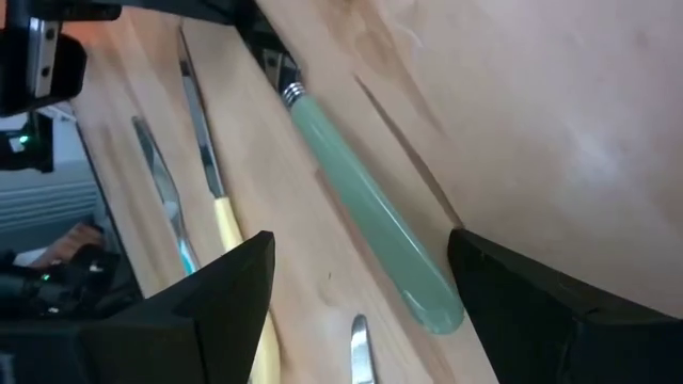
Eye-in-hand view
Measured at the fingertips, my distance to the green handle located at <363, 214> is 0.011 m.
